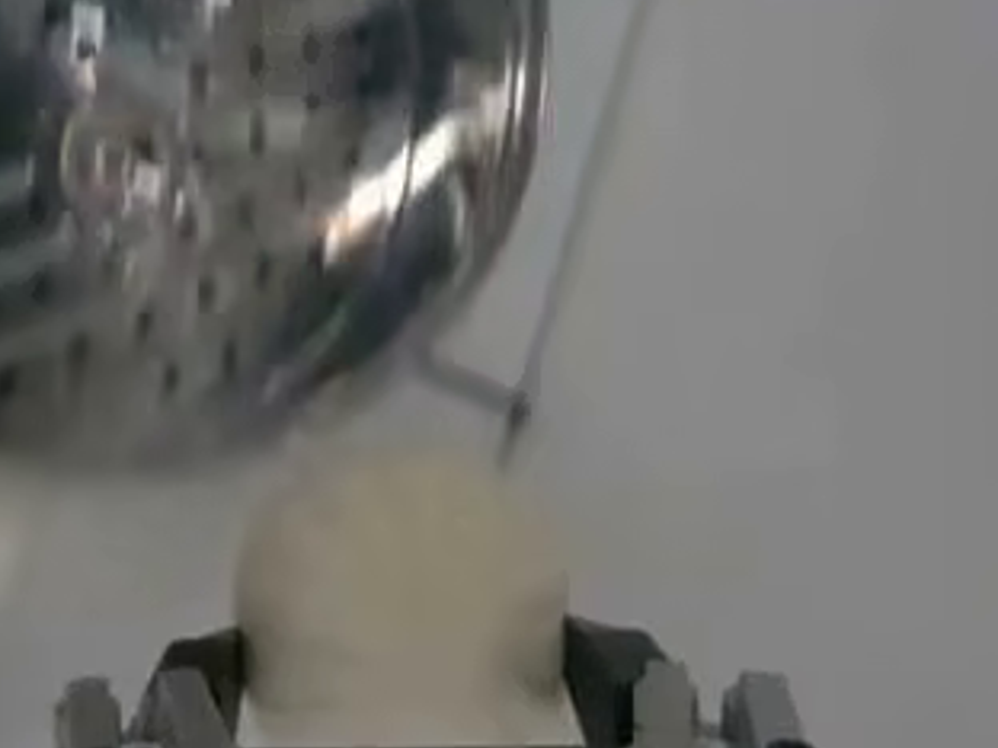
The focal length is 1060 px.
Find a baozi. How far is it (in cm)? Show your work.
Pixel: (395, 592)
Edges: (235, 597), (564, 597)
Apparent span = 564 - 235 = 329 px
Real span ≈ 7.3 cm
Depth = focal length * real span / apparent span = 1060 * 7.3 / 329 = 23.5 cm
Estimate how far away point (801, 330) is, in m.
0.544
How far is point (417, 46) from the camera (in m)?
0.372
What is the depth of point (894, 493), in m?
0.557
